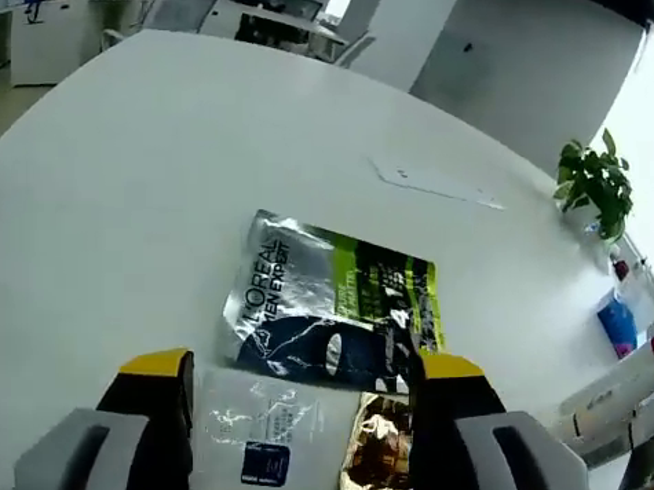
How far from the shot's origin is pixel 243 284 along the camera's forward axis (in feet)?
0.56

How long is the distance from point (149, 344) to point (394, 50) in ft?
9.73

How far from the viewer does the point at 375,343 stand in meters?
0.18

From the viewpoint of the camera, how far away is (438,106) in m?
2.99

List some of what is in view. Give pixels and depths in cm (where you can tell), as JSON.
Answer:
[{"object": "white bench", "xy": [103, 168], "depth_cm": 18.2}, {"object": "dark label", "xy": [265, 465], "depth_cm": 10.7}, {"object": "potted plant", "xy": [598, 179]}, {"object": "thin white sheet", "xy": [437, 183], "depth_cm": 40.4}]

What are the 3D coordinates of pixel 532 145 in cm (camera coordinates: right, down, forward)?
(188.9, -84.6, 204.9)

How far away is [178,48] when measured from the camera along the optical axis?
43.9 centimetres

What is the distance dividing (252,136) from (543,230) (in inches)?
24.34

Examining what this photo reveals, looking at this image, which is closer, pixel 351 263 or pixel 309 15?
pixel 351 263

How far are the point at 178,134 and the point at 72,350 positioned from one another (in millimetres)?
225

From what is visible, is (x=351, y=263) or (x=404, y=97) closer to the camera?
(x=351, y=263)

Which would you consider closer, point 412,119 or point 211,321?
point 211,321

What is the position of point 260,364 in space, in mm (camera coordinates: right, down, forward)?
(-34, 64, 144)

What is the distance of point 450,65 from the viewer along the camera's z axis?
2740 mm

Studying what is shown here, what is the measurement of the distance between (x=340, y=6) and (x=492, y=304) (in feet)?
17.39

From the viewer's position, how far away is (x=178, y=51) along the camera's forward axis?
1.403ft

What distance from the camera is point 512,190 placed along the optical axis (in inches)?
23.79

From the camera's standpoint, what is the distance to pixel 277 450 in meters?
0.12
